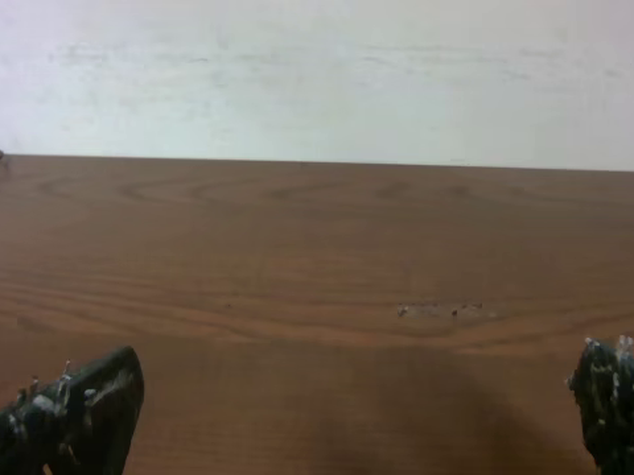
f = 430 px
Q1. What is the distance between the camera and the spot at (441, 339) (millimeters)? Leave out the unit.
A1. 319

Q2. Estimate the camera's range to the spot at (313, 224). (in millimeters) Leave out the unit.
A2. 469

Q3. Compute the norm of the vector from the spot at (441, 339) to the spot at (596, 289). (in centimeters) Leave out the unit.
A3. 15.9

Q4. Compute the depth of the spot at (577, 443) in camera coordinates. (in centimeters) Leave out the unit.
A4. 24.3

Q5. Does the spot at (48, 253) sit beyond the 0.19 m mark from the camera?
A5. Yes.

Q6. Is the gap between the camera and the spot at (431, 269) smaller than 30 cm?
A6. No.

